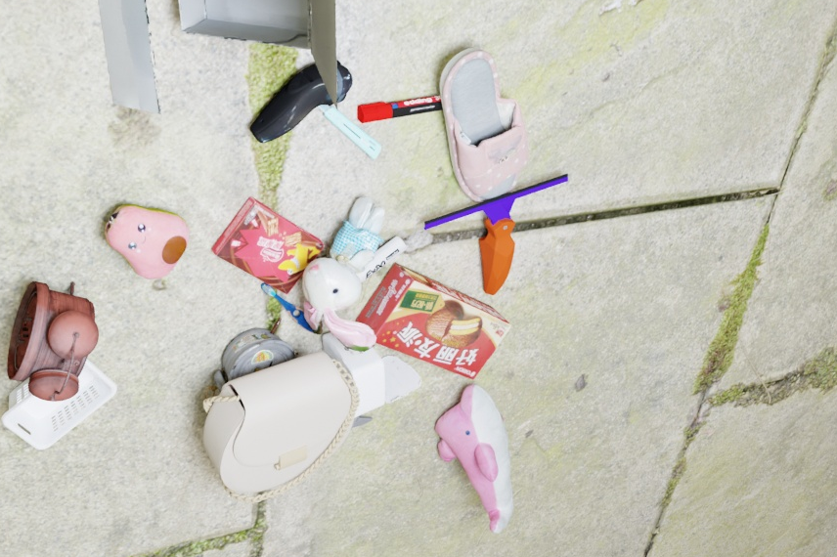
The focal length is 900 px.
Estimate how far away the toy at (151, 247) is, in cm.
109.5
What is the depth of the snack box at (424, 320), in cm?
138.1
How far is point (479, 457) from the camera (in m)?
1.477
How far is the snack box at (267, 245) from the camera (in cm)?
120.0
